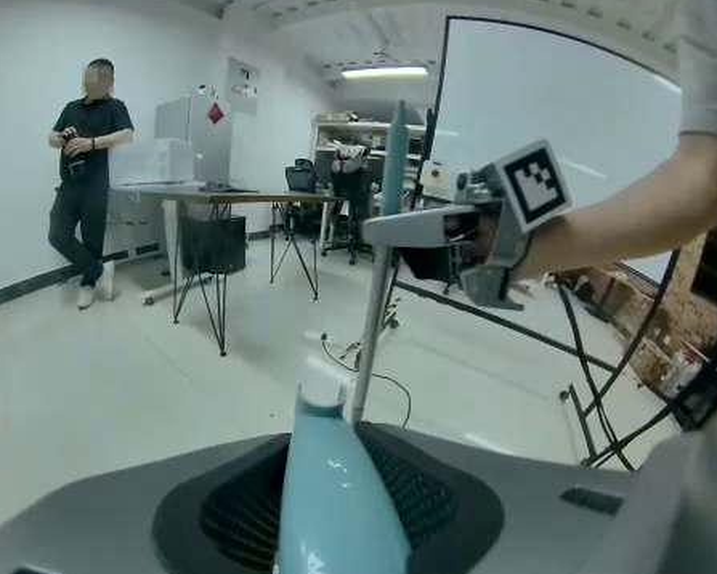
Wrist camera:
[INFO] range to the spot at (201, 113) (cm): 154.6
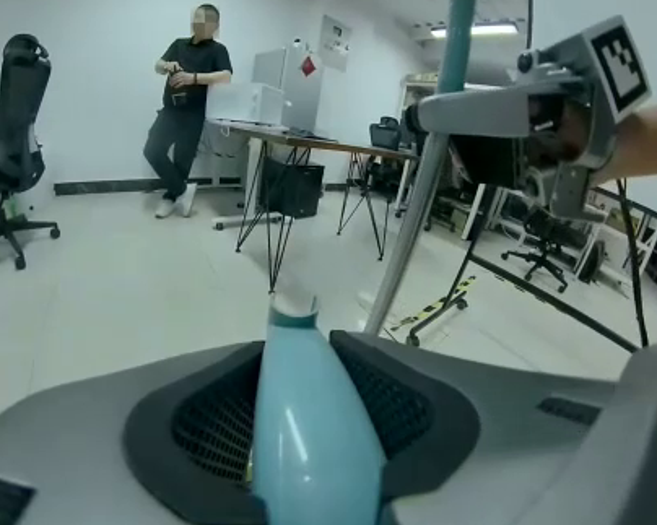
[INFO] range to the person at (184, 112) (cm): 130.4
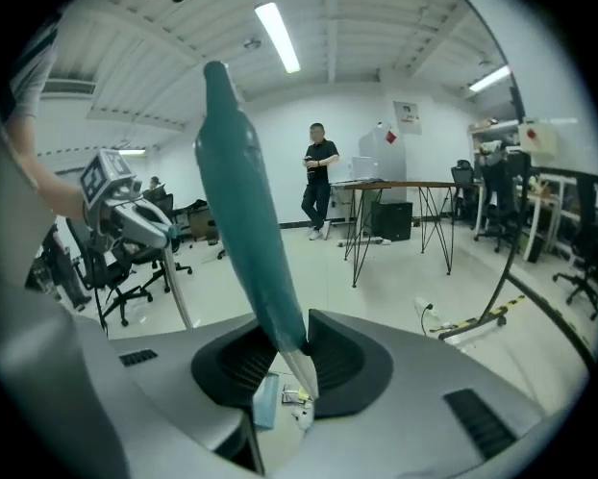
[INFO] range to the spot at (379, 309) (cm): 81.2
